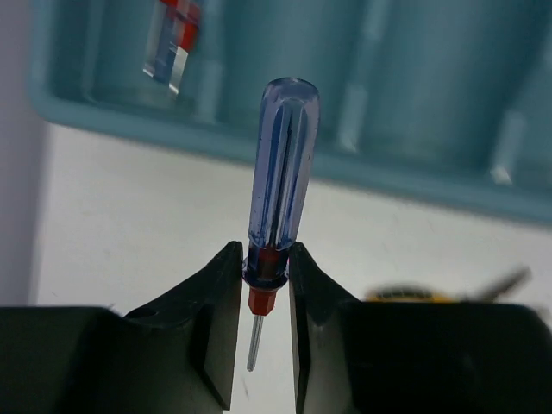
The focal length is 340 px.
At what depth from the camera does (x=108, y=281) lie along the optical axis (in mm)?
364

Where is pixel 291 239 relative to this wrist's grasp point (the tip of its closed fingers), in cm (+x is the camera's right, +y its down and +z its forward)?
(1.1, -0.5, -1.1)

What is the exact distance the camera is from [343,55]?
0.284 meters

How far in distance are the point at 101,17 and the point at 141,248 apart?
22.2 centimetres

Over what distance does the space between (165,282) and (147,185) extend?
0.103m

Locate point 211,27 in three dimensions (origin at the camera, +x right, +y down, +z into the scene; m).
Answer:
(-0.058, -0.160, 0.289)

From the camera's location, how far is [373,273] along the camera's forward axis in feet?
1.061

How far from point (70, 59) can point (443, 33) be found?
1.034 feet

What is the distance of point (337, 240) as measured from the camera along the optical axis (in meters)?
0.324

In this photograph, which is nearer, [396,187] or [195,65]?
[396,187]

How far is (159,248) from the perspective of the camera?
35.1cm

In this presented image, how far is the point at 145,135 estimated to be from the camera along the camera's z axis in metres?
0.246

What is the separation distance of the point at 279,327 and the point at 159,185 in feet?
0.619

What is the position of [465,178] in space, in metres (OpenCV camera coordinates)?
(0.125, -0.022, 0.223)

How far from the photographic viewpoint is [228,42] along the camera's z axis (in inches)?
11.56

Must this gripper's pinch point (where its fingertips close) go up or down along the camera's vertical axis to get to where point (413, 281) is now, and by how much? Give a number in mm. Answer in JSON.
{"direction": "down", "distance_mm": 50}

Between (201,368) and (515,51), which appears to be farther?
(515,51)

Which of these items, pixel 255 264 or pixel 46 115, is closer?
pixel 255 264

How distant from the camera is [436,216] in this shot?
1.016 feet

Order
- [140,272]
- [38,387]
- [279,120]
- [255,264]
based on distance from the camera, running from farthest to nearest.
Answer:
[140,272] > [255,264] > [279,120] > [38,387]

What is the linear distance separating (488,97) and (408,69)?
0.069 metres

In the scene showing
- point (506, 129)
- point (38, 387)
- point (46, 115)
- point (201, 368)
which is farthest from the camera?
point (506, 129)

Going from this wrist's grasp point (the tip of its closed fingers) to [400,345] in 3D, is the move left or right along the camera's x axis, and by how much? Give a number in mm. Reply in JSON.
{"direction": "right", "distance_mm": 17}

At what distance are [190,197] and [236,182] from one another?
0.166 feet

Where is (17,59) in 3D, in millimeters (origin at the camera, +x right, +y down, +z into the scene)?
(-272, -158, 347)

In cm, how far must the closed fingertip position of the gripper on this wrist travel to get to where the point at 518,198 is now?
17.5

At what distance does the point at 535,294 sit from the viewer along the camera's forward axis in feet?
1.004
